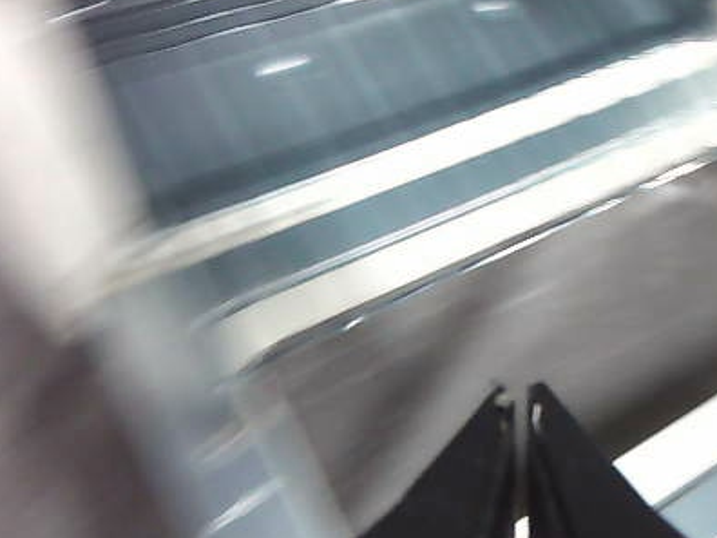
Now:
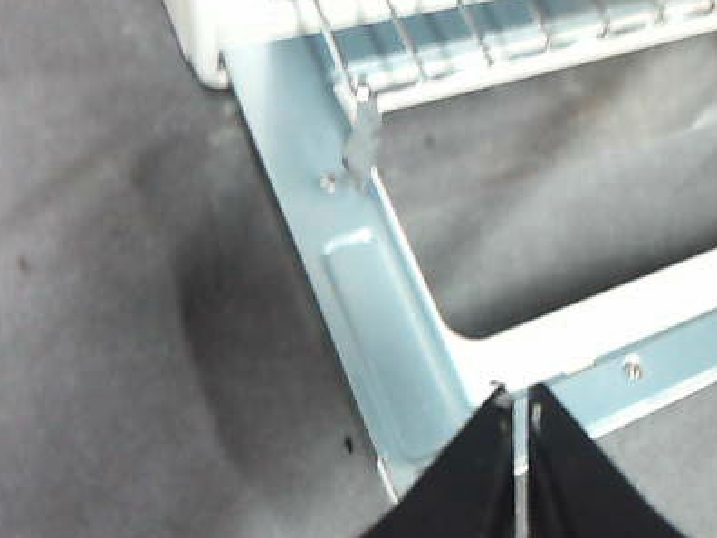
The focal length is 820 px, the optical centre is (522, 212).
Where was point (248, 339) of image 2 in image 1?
out of view
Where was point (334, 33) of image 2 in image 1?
[209, 262]
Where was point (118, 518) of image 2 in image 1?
out of view
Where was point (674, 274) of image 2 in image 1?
hidden
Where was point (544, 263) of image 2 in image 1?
hidden
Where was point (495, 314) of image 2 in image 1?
hidden
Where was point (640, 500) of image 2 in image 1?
on the gripper
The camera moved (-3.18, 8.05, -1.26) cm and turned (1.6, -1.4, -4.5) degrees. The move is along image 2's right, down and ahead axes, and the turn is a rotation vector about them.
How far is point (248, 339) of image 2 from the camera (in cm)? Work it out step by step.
Match in image 1: out of view, so can't triangulate
Depth ≈ 27.8 cm
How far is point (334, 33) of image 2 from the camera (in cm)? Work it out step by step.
Match in image 1: (209, 262)
Lens distortion: small
Without the rotation = (209, 262) rotated by (-1.6, 1.4, 4.5) degrees = (227, 261)
Shift in y = 261 - 33 = 228 px
Pixels from centre = 261 - 212 = 49 px
Depth = (focal length * move down - pixels from centre * move ahead) / shift = (820 * 8.05 - 49 * (-1.26)) / 228 = (6601 - (-61.74)) / 228 = 6662.74 / 228 = 29.2 cm
